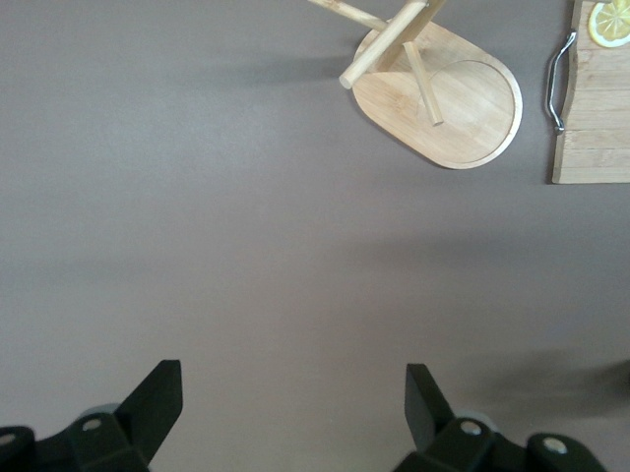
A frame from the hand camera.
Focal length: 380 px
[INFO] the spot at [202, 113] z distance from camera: 48.0 cm
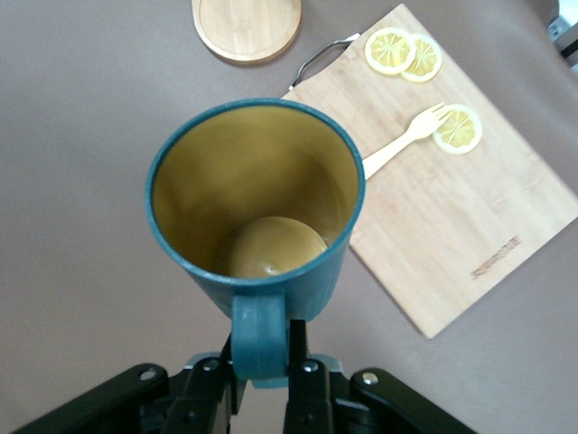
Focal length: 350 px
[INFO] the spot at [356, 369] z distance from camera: 40.6 cm
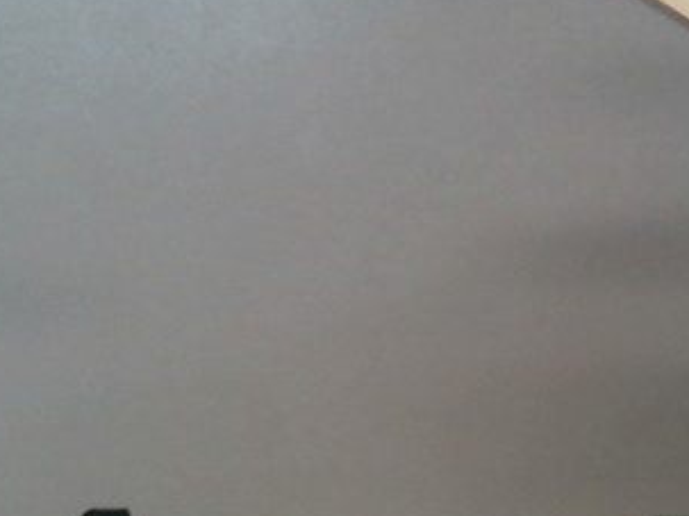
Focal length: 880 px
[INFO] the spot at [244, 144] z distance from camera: 52.3 cm
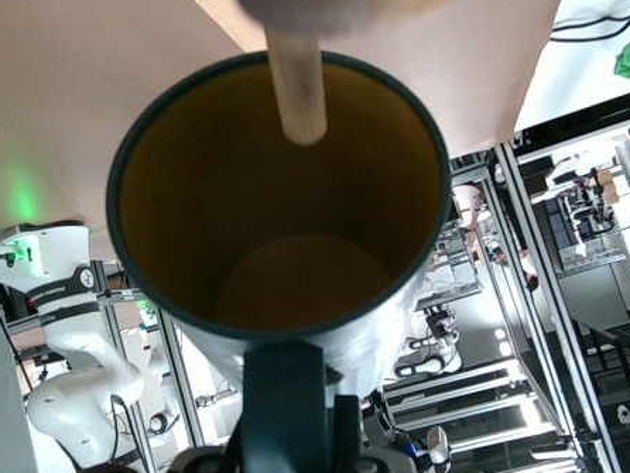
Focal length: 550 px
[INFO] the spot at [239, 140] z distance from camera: 16.8 cm
